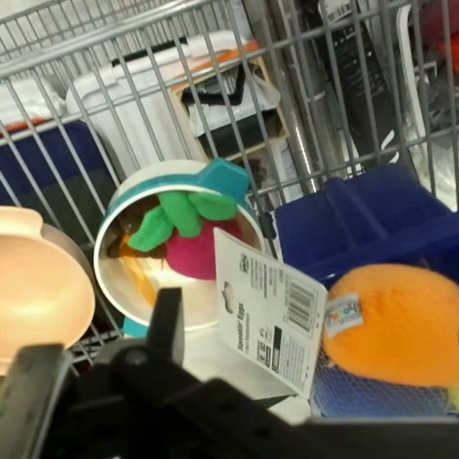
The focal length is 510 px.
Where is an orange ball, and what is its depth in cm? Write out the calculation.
Position in the image: (395, 326)
Opposite edges: (391, 382), (407, 266)
Apparent span = √((407 − 391)² + (382 − 266)²) = 117 px
Actual span ≈ 6.1 cm
Depth = focal length × actual span / apparent span = 510 × 6.1 / 117 = 26.6 cm
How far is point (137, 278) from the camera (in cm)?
41.6
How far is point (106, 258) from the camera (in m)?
0.382
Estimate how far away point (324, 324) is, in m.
0.275
